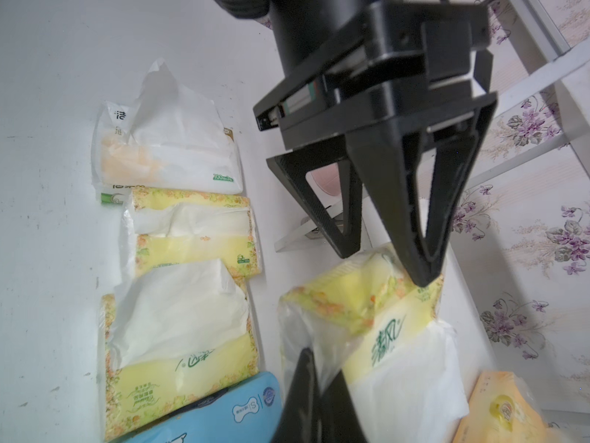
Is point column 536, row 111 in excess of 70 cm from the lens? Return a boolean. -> False
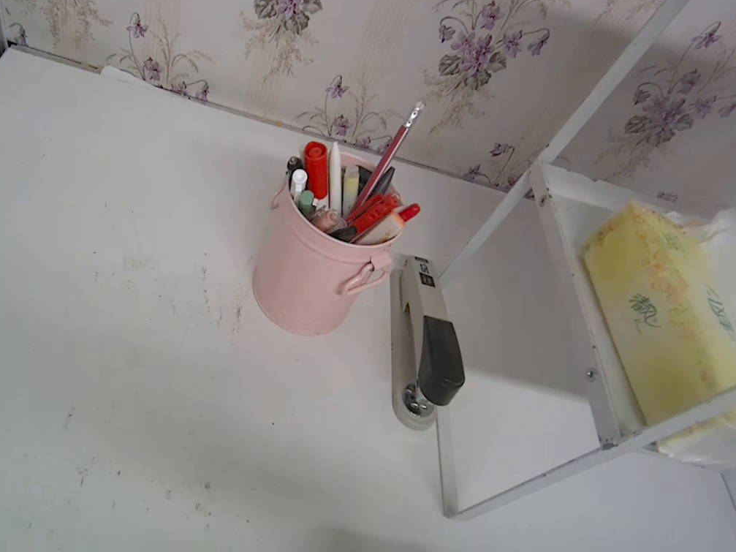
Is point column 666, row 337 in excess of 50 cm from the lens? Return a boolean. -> False
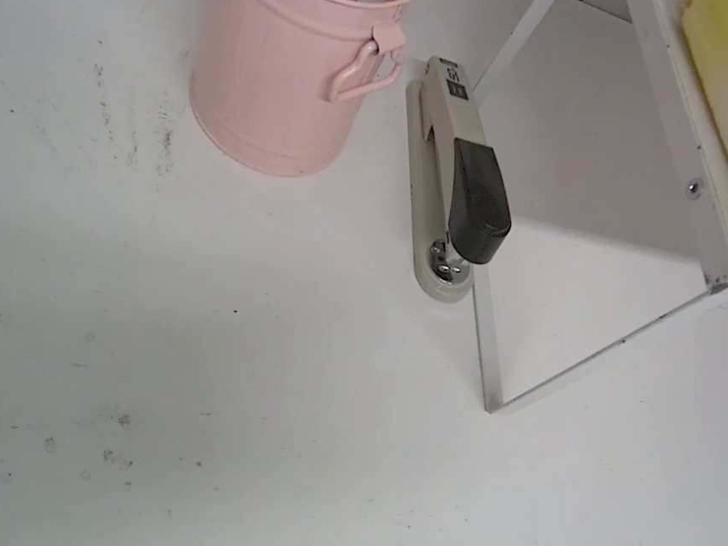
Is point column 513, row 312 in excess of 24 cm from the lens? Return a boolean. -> True
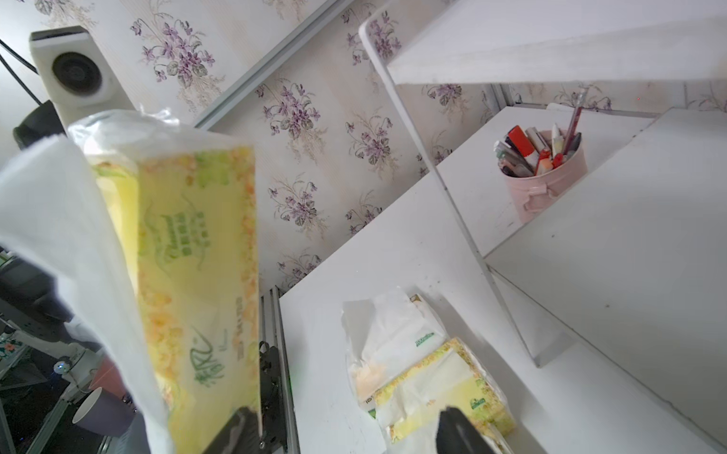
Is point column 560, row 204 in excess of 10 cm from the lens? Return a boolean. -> True
